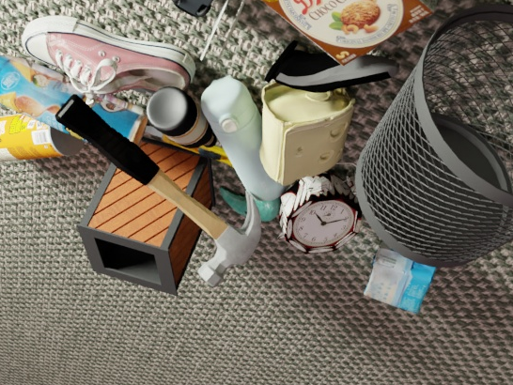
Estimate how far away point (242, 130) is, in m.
1.127
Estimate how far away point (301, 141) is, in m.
1.036
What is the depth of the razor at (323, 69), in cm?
101.0
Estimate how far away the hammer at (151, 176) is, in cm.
115.5
